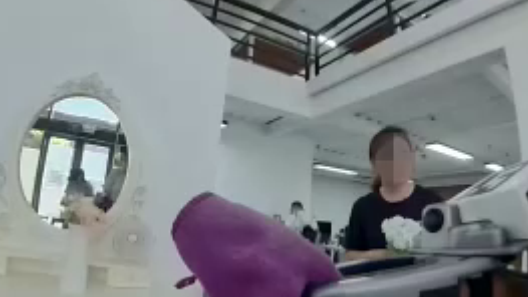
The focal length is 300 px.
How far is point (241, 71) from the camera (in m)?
3.284
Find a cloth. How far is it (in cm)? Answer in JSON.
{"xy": [251, 247], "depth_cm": 13.8}
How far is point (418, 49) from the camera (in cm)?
226.5
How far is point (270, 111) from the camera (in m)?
3.529
